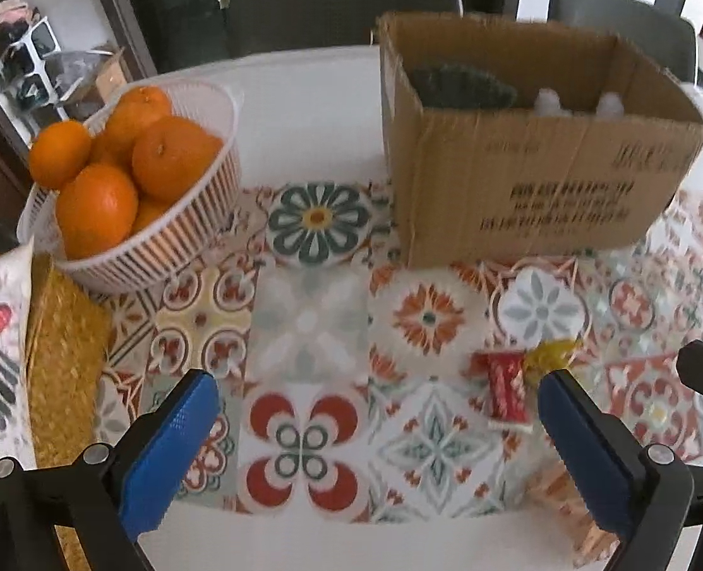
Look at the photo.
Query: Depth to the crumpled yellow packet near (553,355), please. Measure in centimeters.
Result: 24.4 centimeters, roughly.
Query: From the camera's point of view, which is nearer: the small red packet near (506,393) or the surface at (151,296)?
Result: Pretty sure it's the small red packet near (506,393).
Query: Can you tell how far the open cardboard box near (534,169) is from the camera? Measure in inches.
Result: About 8.3 inches from the camera.
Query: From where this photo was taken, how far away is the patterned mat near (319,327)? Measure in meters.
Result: It's roughly 0.296 meters from the lens.
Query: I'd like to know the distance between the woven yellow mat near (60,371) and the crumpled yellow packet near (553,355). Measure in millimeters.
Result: approx 368 millimeters
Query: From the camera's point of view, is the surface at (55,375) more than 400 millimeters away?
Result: No
